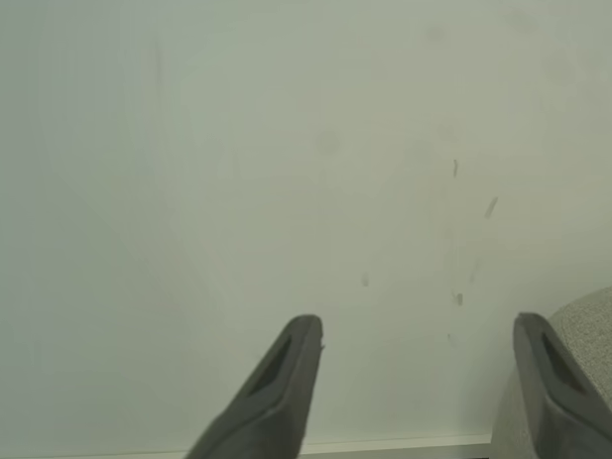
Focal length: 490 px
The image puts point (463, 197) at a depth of 40.6 centimetres.
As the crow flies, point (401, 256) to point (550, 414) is 36.6 centimetres.
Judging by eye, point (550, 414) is 7.2 centimetres from the camera.
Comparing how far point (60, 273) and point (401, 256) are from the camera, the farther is point (60, 273).
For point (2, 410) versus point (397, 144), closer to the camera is point (397, 144).
